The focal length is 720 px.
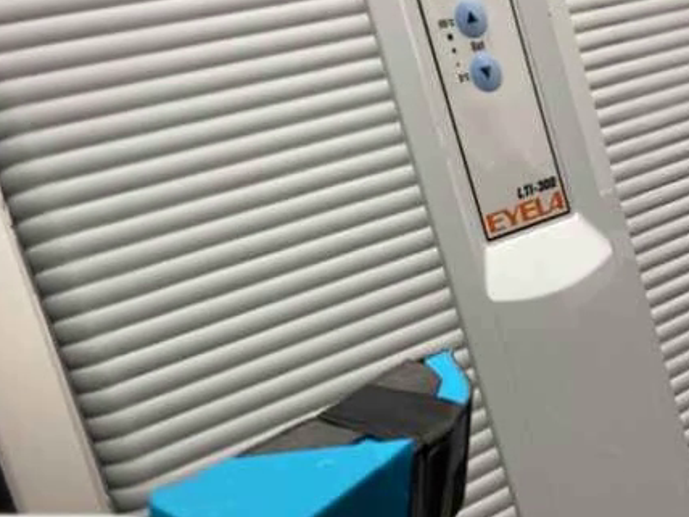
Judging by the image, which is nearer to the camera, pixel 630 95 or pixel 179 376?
pixel 179 376

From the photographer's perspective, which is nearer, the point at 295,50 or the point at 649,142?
the point at 295,50

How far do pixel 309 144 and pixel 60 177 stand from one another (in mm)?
75

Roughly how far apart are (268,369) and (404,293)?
0.053m

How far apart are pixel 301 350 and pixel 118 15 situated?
0.112 metres

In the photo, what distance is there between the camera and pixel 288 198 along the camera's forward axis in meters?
0.226

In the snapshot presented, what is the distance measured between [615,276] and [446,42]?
0.107 meters

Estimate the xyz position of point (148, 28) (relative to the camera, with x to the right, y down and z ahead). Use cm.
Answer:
(-5.7, -6.7, 21.3)

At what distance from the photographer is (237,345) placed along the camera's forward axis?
0.216 m

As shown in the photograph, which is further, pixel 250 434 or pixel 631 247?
pixel 631 247

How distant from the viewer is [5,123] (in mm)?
197

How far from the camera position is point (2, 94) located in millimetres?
196

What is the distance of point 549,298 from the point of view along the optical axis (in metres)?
0.261

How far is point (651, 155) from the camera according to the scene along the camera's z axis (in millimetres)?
289

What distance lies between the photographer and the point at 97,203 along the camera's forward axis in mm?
204

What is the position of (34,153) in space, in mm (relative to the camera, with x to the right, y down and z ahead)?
(-85, -29, 199)

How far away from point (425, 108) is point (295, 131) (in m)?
0.048

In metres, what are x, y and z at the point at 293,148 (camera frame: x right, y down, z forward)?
(-0.016, -0.034, 0.228)

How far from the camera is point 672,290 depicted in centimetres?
28.8

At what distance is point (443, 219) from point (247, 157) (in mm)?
70

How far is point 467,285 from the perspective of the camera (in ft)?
0.813
